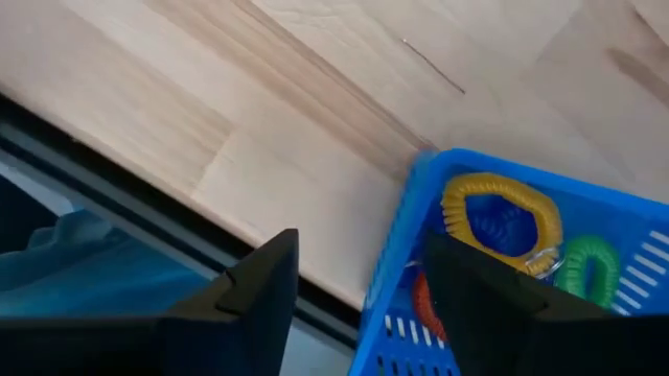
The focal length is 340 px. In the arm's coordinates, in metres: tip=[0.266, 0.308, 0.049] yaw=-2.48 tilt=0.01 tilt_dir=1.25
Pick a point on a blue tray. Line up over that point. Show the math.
Blue tray: at (602, 212)
Spot straight below the gripper: (356, 180)
Offset right in the image: about 0.125 m
Offset up in the image: about -0.016 m
Image right, in the arm's axes = (cos(yaw), sin(yaw)) = (cos(-2.48), sin(-2.48)) = (-0.789, -0.614)
Image up, in the arm's axes = (-sin(yaw), cos(yaw)) = (0.614, -0.789)
Move = offset right * image right + offset up * image up = 0.125 * (-0.789, -0.614) + (-0.016) * (0.614, -0.789) = (-0.108, -0.064) m
Target = tip + move = (0.266, 0.308) + (-0.108, -0.064) = (0.158, 0.244) m
Distance to move = sqrt((-0.108)^2 + (-0.064)^2) = 0.126 m
Lined up before the move (within 0.02 m)? 0.126 >= 0.02, so no
